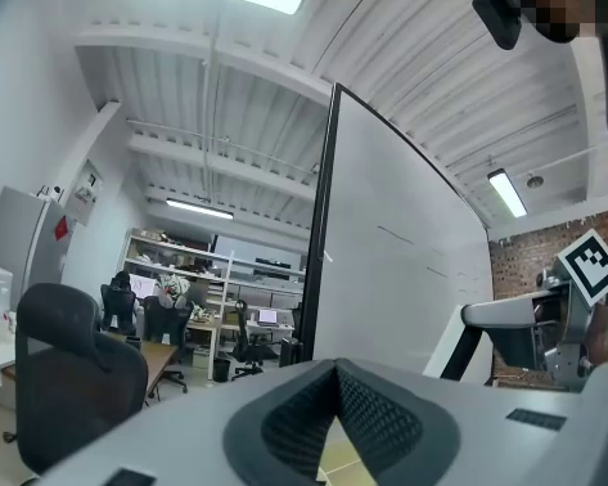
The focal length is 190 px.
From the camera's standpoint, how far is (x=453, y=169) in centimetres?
209.8

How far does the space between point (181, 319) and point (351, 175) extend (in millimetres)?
2360

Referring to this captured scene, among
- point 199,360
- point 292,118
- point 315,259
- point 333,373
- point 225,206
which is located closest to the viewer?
point 333,373

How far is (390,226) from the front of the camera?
0.398 metres

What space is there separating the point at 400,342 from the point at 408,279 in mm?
141

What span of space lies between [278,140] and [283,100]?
0.588 m

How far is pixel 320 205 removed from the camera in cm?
32.7

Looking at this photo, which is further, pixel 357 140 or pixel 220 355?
pixel 220 355

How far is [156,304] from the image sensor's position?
1.744 meters

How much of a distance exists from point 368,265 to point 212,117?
100.69 inches

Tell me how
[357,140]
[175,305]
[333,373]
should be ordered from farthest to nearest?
[175,305], [357,140], [333,373]

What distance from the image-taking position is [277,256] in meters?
4.613

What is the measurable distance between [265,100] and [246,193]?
199.4 cm

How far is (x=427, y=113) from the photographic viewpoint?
5.170ft

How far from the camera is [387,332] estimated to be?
32.6 centimetres

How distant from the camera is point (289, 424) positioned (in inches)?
2.35

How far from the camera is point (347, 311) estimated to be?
29.7 centimetres

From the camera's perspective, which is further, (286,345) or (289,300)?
(289,300)

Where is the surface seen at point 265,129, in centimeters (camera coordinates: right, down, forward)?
(-49.2, -138.1, 222.4)

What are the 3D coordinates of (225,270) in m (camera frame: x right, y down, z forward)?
(-1.696, 0.573, 4.089)

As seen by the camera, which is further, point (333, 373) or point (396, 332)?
point (396, 332)

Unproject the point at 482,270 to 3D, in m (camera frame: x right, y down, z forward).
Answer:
(0.917, 0.127, 0.747)

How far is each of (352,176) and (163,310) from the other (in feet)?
7.358
